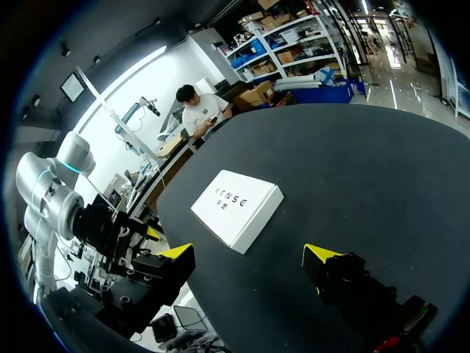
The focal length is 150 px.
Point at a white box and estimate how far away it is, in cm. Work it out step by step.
Position in the image: (237, 204)
Edges: (215, 234), (256, 179)
Apparent span = √((256 − 215)² + (234 − 179)²) = 69 px
True span ≈ 14.2 cm
Distance from the camera = focal length × true span ÷ apparent span = 150 × 14.2 ÷ 69 = 30.9 cm
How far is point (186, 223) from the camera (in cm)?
44.2
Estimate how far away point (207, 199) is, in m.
0.385
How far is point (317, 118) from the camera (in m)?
0.430
